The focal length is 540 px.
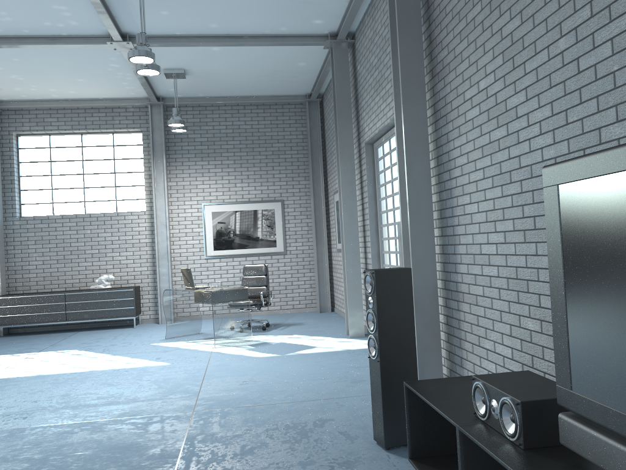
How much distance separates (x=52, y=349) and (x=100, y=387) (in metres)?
2.80

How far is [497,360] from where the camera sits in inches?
139

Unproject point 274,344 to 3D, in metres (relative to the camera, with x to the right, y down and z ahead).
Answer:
(-0.49, 1.38, 6.82)

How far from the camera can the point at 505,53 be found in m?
3.23

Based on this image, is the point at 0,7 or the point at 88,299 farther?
the point at 88,299

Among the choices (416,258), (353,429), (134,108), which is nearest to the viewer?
(353,429)

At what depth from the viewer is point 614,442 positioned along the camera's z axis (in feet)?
4.71

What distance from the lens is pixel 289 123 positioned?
10147mm

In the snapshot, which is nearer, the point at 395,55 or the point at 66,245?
the point at 395,55

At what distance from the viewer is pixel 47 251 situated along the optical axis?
953 centimetres

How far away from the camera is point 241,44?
23.2 feet

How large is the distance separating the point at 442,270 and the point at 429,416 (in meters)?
1.87

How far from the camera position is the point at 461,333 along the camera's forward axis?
13.5 ft

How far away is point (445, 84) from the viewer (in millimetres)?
4165

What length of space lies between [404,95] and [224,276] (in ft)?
20.9

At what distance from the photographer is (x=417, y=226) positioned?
14.0 ft

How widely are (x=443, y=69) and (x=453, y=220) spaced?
3.85 feet

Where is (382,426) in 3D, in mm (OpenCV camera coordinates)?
(403, 1112, 3146)

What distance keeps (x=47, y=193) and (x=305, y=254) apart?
478cm

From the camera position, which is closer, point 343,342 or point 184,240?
point 343,342

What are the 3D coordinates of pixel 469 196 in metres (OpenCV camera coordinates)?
(1.11, -0.27, 3.85)

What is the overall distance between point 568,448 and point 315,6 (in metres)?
5.72

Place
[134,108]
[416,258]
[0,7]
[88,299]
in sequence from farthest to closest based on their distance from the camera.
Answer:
[134,108] → [88,299] → [0,7] → [416,258]
